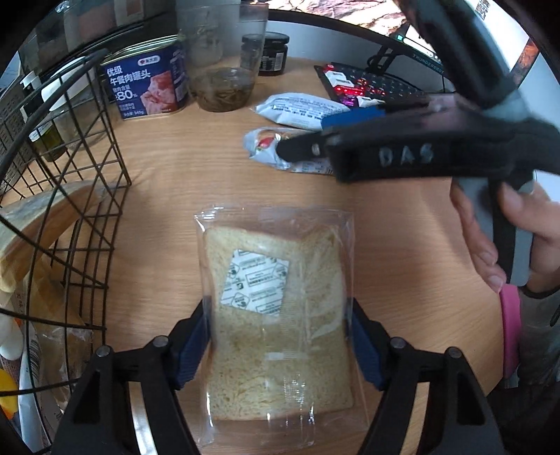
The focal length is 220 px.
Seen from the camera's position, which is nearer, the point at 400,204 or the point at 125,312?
the point at 125,312

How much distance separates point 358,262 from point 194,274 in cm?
11.4

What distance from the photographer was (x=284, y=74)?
0.257 metres

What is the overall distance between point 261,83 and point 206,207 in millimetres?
207

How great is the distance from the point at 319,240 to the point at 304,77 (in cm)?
28.5

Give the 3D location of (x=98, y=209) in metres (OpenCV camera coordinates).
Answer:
(-0.153, -0.025, 0.136)

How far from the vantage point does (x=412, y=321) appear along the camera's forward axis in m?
0.133

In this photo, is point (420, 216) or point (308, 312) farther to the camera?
point (420, 216)

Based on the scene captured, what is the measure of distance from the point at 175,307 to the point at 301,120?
0.183m

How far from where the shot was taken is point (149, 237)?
0.443 feet

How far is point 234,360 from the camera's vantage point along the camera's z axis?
9.1cm

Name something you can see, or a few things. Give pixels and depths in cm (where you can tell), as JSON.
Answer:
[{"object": "wire basket", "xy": [70, 196]}, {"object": "bagged bread slice", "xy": [277, 308], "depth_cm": 10.1}, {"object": "tabletop", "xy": [168, 175], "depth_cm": 15.7}]

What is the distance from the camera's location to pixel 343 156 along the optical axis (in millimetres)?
77

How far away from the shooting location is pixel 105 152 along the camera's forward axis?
0.529ft

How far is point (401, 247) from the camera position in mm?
157

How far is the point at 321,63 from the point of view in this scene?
303 mm

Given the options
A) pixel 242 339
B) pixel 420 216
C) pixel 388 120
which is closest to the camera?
pixel 388 120

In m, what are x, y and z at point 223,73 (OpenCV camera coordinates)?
(-0.050, -0.153, 0.152)
